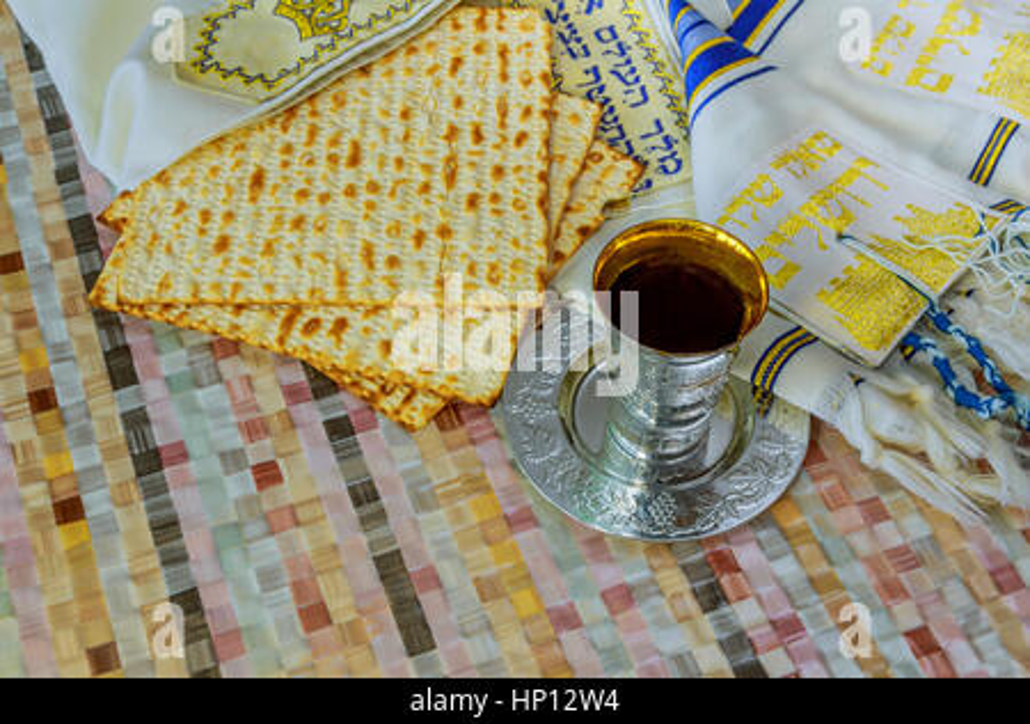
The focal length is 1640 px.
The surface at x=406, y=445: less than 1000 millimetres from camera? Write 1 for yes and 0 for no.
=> 1
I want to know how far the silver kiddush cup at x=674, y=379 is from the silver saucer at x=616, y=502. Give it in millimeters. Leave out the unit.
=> 68
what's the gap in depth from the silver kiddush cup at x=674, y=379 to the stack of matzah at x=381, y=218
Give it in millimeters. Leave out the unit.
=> 97
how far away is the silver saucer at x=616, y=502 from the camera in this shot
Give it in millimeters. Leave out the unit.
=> 683
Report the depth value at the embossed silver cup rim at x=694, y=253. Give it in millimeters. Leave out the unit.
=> 661
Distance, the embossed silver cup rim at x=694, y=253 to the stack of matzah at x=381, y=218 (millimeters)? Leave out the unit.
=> 156
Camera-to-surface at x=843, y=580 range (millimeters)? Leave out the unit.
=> 676
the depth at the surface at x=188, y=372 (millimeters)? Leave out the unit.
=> 730
